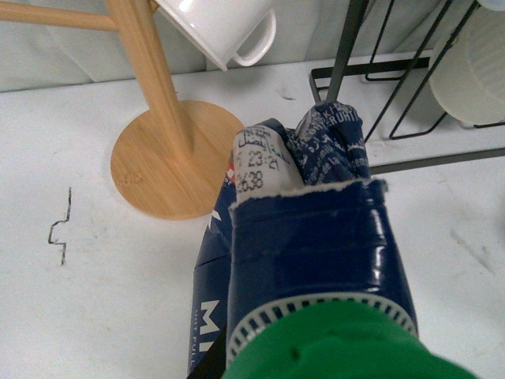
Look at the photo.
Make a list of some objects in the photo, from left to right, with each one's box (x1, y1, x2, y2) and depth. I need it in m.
- wooden mug stand: [0, 0, 243, 220], 0.278 m
- white cup: [156, 0, 276, 71], 0.174 m
- black wire dish rack: [310, 0, 505, 164], 0.221 m
- white cup: [429, 8, 505, 125], 0.206 m

